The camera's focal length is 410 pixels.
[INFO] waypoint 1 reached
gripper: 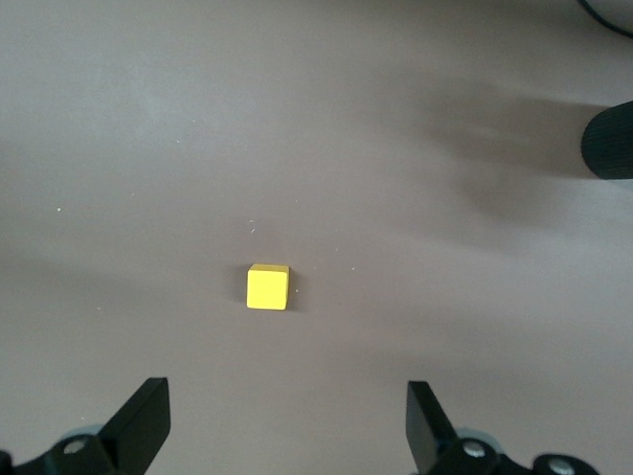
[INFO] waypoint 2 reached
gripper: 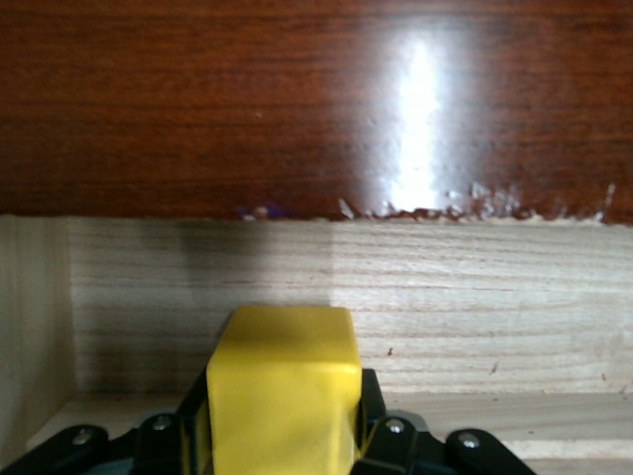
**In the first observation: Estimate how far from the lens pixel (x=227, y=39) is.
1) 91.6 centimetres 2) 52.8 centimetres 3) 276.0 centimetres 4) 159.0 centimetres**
2)

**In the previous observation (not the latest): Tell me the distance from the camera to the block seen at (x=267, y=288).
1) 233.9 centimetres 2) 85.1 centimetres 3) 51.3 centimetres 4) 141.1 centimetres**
3)

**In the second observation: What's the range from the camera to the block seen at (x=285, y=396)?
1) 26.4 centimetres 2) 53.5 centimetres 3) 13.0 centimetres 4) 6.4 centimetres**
3)

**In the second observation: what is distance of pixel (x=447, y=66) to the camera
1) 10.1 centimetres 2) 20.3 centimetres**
1)

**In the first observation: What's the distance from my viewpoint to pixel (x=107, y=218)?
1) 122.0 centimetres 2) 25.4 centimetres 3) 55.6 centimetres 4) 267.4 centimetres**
3)

